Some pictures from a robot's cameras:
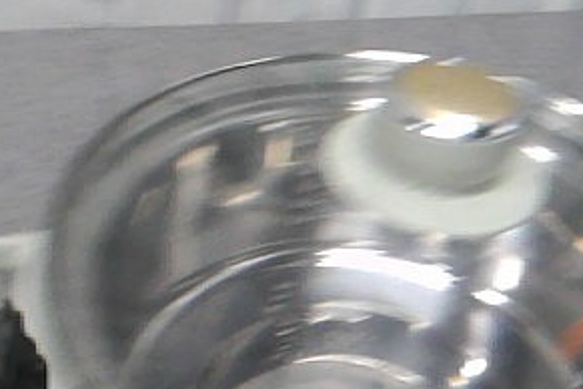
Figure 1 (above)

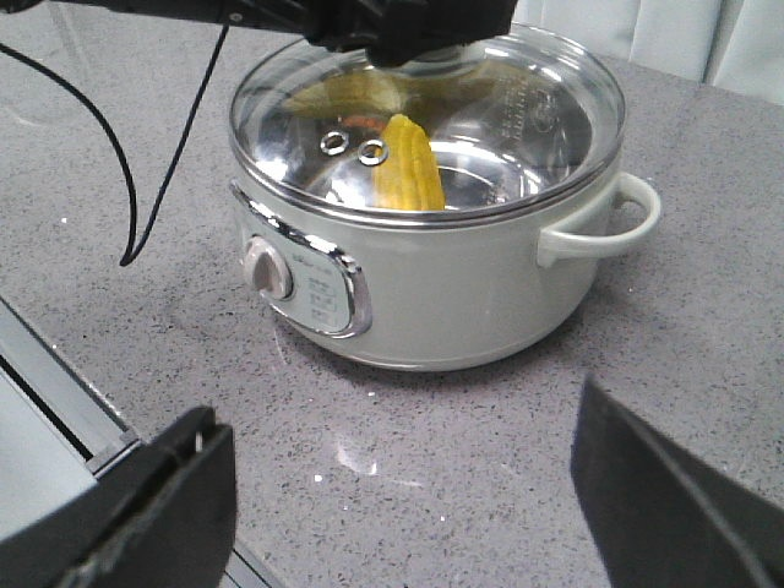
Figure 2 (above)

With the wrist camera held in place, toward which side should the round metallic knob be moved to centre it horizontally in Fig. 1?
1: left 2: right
1

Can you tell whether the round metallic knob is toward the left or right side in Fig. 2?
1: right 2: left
2

